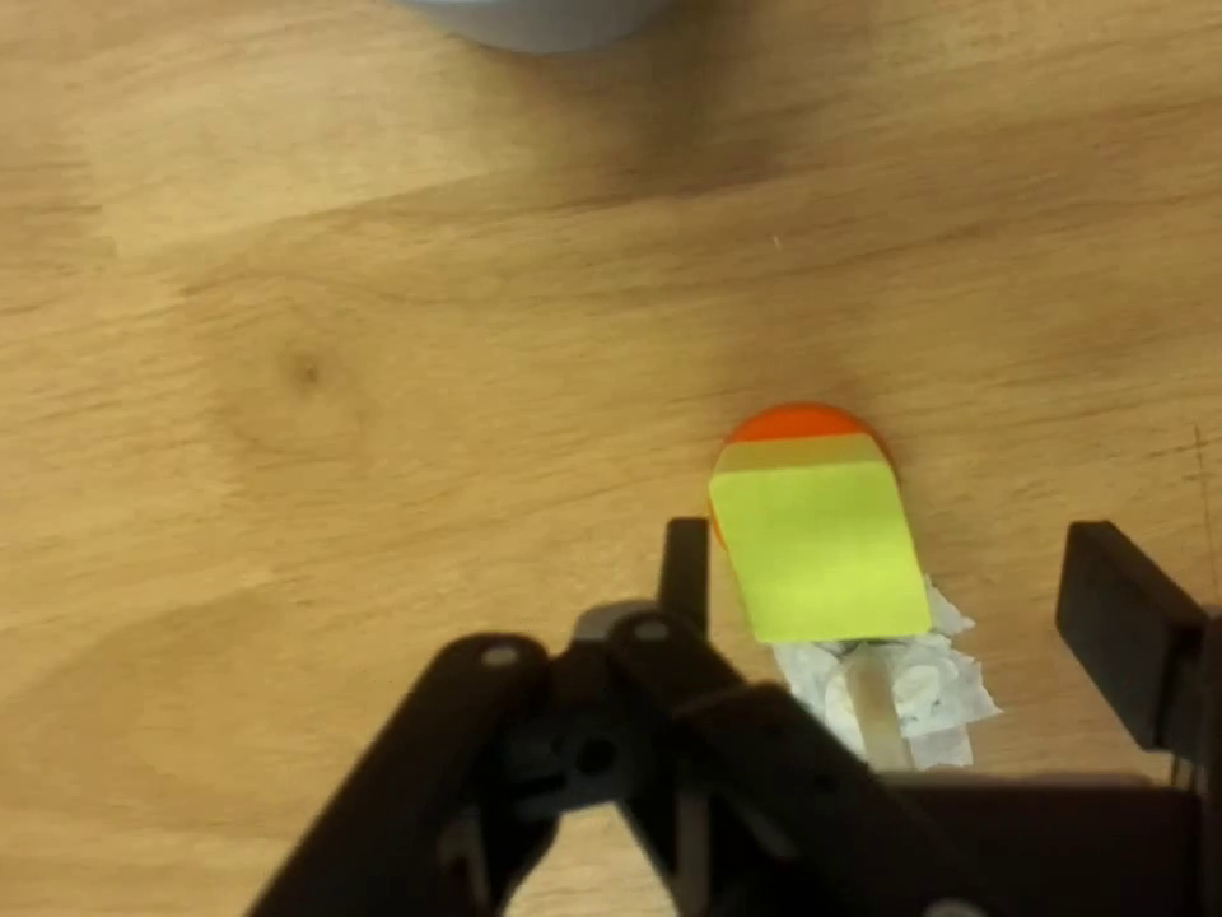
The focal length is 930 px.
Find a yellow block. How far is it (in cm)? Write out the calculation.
Pixel: (806, 492)
Edges: (732, 564), (904, 516)
Size in pixels = sqrt((904 - 732)^2 + (564 - 516)^2) = 179 px
Real size ≈ 2.7 cm
Distance from the camera = focal length * real size / size in pixels = 930 * 2.7 / 179 = 14.0 cm
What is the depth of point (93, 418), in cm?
20.8
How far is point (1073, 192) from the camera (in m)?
0.185
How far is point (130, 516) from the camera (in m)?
0.212
